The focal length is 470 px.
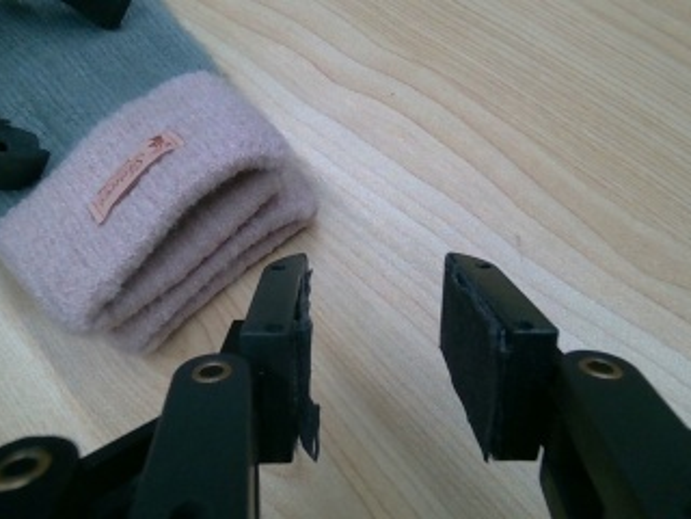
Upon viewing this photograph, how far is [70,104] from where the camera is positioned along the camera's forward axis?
0.169 metres

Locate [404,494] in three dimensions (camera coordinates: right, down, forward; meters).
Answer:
(0.016, 0.065, 0.130)

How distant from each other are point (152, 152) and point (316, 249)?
0.060 metres

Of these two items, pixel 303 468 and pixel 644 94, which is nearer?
pixel 303 468

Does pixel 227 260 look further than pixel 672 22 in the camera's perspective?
No

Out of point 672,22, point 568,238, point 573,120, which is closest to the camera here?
point 568,238

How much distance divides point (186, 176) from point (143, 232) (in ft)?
0.061

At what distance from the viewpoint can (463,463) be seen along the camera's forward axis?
0.438 feet

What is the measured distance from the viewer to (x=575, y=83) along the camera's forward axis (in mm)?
191

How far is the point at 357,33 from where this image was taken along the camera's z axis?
20.2cm

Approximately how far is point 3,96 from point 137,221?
3.93 inches

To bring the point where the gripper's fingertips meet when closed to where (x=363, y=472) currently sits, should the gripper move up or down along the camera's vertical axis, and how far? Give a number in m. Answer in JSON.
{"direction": "down", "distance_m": 0.054}

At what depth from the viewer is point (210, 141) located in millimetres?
129

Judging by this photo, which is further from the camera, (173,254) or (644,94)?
(644,94)

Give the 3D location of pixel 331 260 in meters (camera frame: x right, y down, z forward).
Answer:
(-0.005, 0.000, 0.159)

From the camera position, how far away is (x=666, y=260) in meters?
0.159

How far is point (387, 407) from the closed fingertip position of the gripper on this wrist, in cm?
4.6

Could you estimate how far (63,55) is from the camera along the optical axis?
0.178 metres

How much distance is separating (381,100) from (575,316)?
0.351 ft

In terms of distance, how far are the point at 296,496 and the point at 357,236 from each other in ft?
0.270

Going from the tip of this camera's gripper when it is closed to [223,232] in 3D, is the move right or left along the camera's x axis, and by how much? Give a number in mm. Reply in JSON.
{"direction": "left", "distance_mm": 43}

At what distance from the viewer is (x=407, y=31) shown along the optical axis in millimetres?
203

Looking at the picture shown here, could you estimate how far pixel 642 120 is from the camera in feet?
0.601

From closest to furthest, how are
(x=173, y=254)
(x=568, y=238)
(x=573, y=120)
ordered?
(x=173, y=254), (x=568, y=238), (x=573, y=120)

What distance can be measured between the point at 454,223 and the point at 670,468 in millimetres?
119

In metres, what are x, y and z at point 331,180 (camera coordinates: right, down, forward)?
(-0.005, -0.029, 0.171)

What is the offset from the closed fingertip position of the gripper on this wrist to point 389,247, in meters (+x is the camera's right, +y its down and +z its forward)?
(0.008, -0.011, 0.048)
